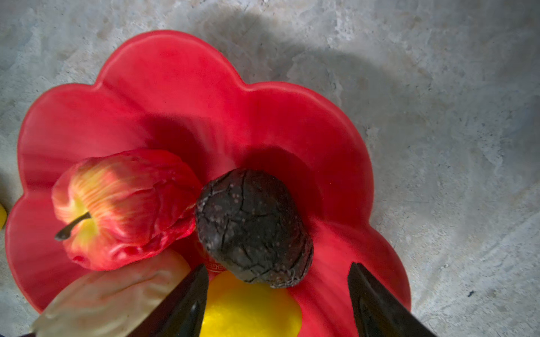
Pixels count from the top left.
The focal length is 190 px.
With y measured upward from the image's bottom edge, is the y of the pear seen at (111, 294) greater than the y of the apple seen at (122, 204)? Answer: No.
Which would a vertical shutter slit moving right-to-left across the frame expose first, the pear seen at (111, 294) or the lemon seen at (251, 309)? Answer: The lemon.
When the lemon seen at (251, 309) is spotted before the apple seen at (122, 204) during a straight side-to-side glance across the photo, toward which side, right or left, is the glance moving? Answer: Left.
Which of the avocado seen at (251, 227) or the apple seen at (122, 204) does not have the other one to its right, from the camera's view? Answer: The avocado.
Which side of the photo is the fruit bowl seen at (175, 73) on, left or right? Answer: Left.
If this image loads line by line from the top down, which of the lemon seen at (251, 309) or the apple seen at (122, 204) appears on screen first? Answer: The apple.
